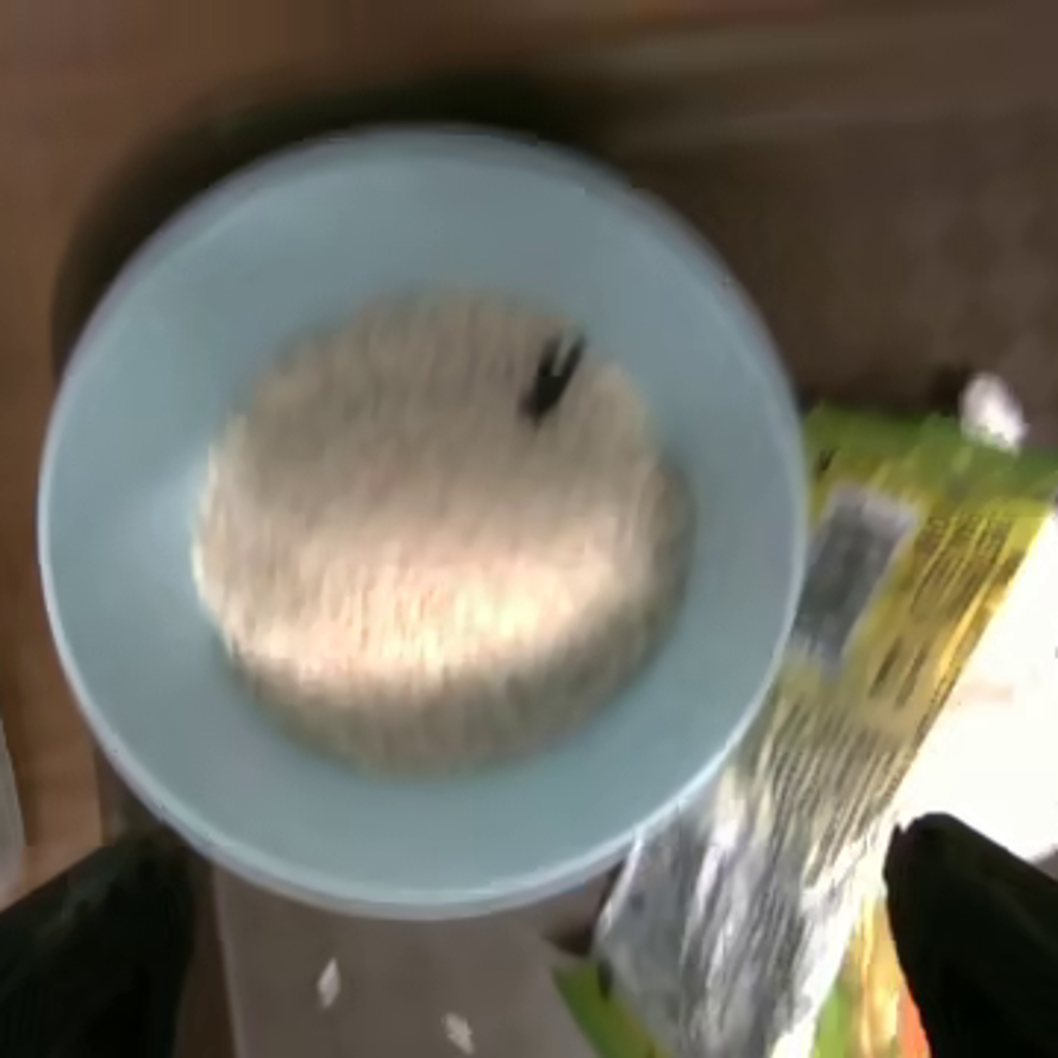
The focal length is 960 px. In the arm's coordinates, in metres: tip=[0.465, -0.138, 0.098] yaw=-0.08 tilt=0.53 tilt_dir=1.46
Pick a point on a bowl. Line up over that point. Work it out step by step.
Bowl: pixel (392, 210)
Spot straight below the gripper: (530, 736)
Error right in the picture ≈ -0.026 m
Error up in the picture ≈ 0.093 m
Picture right, in the arm's axes = (cos(yaw), sin(yaw)) = (cos(-0.08), sin(-0.08)) = (0.997, -0.080)
Picture up, in the arm's axes = (-sin(yaw), cos(yaw)) = (0.080, 0.997)
Move = error right × picture right + error up × picture up = -0.026 × (0.997, -0.080) + 0.093 × (0.080, 0.997) = (-0.018, 0.095) m
Target = tip + move = (0.465, -0.138) + (-0.018, 0.095) = (0.447, -0.043) m
Length of the move = √((-0.018)² + 0.095²) = 0.097 m
Lined up before the move (within 0.02 m)? 0.097 ≥ 0.02, so no
